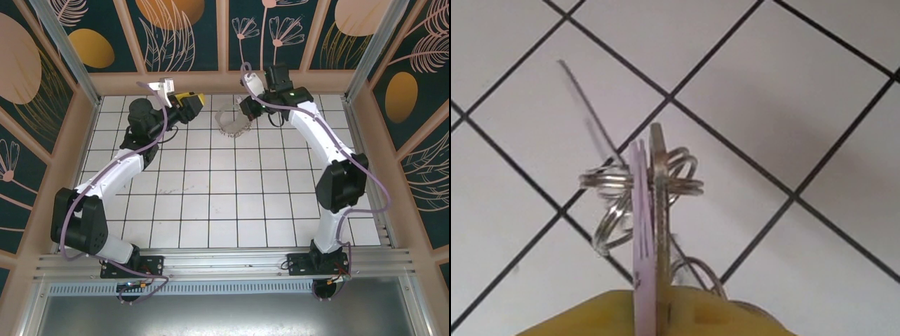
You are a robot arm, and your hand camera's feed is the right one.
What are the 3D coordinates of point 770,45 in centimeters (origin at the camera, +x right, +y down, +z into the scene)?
(6.2, -8.1, 37.5)

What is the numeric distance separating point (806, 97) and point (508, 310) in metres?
0.224

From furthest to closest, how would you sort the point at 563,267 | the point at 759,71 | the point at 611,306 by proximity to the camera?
the point at 759,71, the point at 563,267, the point at 611,306

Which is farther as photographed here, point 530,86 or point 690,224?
point 530,86

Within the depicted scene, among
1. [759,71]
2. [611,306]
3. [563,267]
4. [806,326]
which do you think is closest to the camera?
[611,306]

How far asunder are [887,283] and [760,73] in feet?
0.473

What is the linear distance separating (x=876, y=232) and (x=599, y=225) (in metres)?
0.161

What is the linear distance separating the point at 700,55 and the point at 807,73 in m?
0.071

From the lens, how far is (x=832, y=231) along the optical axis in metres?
0.337

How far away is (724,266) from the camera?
1.106ft

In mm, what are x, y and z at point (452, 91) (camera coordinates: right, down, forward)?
(-157, -53, 387)

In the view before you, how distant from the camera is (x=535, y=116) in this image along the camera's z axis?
0.375 m

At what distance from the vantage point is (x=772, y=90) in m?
0.365

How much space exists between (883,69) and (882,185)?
7.5 centimetres

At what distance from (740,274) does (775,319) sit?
3.0cm

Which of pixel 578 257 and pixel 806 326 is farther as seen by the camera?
pixel 578 257

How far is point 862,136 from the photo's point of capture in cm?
35.1

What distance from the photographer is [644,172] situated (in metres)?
0.070

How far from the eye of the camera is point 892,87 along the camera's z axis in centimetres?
35.9

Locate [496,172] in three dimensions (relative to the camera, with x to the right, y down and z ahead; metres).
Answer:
(-0.117, 0.003, 0.366)

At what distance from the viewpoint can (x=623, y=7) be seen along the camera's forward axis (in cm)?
39.3

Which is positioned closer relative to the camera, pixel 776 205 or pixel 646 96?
pixel 776 205

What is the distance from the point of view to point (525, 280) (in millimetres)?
344
